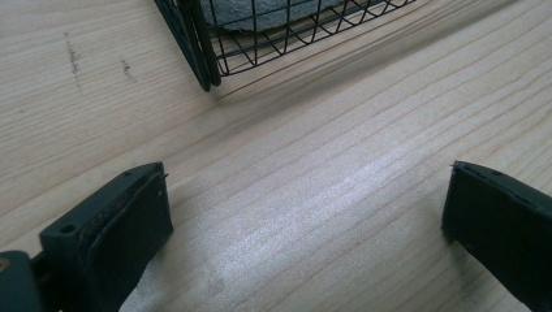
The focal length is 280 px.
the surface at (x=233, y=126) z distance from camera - 116 millimeters
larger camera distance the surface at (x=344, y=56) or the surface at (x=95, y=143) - the surface at (x=344, y=56)
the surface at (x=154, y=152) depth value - 110 millimeters
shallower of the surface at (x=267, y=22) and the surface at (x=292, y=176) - the surface at (x=292, y=176)
